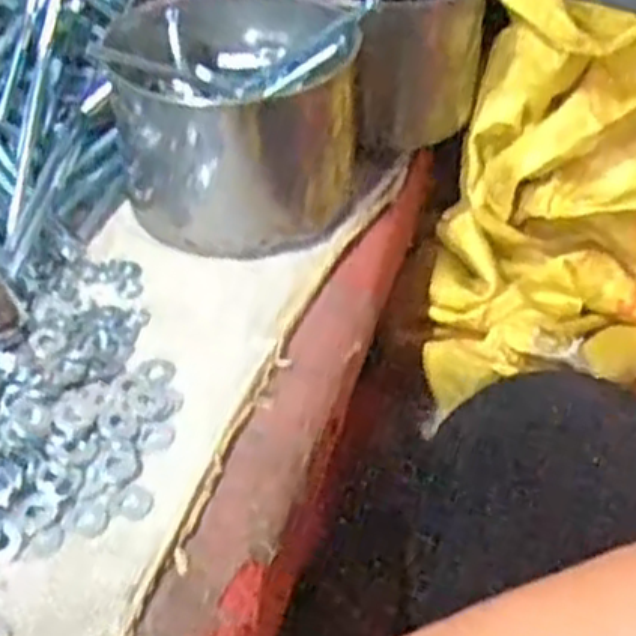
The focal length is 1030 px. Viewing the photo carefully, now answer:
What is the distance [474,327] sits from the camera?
24.66 inches

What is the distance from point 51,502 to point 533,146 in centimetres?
37.3

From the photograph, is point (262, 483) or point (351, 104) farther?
point (351, 104)

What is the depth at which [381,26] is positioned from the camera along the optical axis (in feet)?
1.906

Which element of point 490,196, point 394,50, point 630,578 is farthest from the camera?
point 490,196

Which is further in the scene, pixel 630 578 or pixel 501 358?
pixel 501 358

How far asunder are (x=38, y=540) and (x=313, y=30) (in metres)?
0.322

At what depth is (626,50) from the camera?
65.9 centimetres

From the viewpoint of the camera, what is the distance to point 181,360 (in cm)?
48.9

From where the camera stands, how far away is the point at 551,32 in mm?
611

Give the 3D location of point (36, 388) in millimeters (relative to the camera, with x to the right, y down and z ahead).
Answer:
(-123, 31, 449)

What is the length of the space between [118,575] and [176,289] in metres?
0.186

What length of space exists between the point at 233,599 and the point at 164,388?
0.399 feet

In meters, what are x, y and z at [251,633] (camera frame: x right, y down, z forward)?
(-0.025, 0.119, 0.380)

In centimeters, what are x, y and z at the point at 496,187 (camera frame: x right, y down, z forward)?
(11.3, -8.3, 66.2)

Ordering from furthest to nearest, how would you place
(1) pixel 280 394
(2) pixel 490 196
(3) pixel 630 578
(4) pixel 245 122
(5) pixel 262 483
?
1. (2) pixel 490 196
2. (4) pixel 245 122
3. (1) pixel 280 394
4. (5) pixel 262 483
5. (3) pixel 630 578

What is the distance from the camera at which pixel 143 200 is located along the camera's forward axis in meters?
0.574

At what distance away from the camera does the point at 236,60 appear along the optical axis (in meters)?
0.603

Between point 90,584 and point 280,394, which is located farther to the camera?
point 280,394

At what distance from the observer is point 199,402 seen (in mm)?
466

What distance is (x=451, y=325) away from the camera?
631 millimetres

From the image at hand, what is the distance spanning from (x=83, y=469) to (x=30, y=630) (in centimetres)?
7.7

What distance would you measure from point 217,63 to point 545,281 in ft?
0.799
